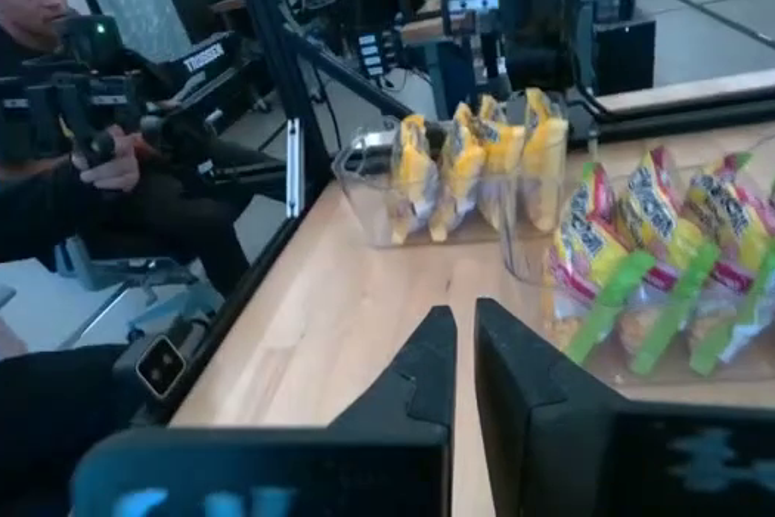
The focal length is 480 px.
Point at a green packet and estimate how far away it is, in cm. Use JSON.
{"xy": [732, 333], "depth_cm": 30.9}
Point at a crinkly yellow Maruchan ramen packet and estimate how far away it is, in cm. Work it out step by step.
Pixel: (499, 138)
Edge pixels: (480, 211), (503, 111)
Apparent size = √((503 − 480)² + (211 − 111)²) = 103 px
Real size ≈ 11.5 cm
Depth = focal length × real size / apparent size = 480 × 11.5 / 103 = 53.6 cm
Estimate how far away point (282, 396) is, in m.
0.41
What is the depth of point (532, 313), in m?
0.42
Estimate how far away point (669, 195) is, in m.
0.33
